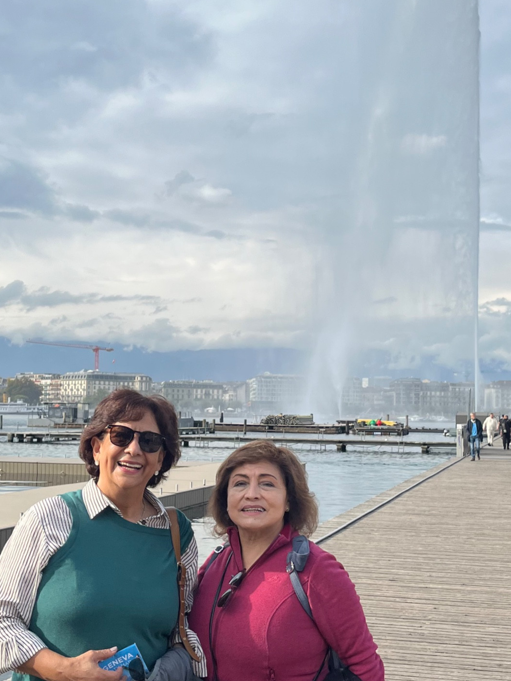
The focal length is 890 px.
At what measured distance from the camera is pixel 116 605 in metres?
2.57

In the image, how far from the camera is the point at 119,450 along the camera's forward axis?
2762 millimetres

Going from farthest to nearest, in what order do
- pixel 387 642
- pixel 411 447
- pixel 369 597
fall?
pixel 411 447
pixel 369 597
pixel 387 642

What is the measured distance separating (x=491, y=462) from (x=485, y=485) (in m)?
11.2

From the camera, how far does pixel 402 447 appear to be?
6281 centimetres

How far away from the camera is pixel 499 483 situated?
24.1 meters

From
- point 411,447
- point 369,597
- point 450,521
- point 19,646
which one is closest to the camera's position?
point 19,646

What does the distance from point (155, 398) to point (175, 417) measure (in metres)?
0.13

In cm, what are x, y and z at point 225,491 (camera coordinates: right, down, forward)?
(-10, 50, 292)

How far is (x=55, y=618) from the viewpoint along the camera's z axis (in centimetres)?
256

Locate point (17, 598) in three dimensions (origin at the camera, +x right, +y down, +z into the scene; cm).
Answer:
(-69, 75, 258)

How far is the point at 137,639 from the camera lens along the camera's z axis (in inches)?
102

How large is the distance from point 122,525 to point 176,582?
243mm

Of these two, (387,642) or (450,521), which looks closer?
(387,642)

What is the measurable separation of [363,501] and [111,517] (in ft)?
68.1

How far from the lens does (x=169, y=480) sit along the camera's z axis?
2762 cm

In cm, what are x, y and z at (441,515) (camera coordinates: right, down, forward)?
(356, 336, 1673)

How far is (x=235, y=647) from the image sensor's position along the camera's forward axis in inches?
103

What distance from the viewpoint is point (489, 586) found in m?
10.1

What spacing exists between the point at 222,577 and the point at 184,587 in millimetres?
126

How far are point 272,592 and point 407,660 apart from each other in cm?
495

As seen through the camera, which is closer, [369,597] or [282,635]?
[282,635]

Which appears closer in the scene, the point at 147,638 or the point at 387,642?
the point at 147,638
